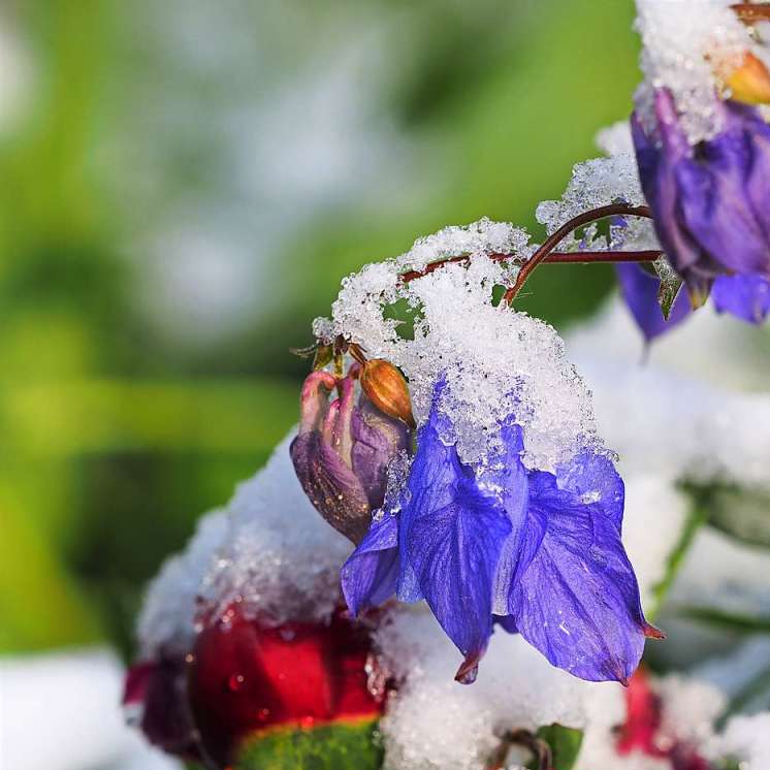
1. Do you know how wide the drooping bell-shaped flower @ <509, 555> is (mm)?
44
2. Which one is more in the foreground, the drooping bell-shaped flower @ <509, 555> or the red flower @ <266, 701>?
drooping bell-shaped flower
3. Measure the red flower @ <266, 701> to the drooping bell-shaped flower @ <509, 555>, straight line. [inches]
2.8
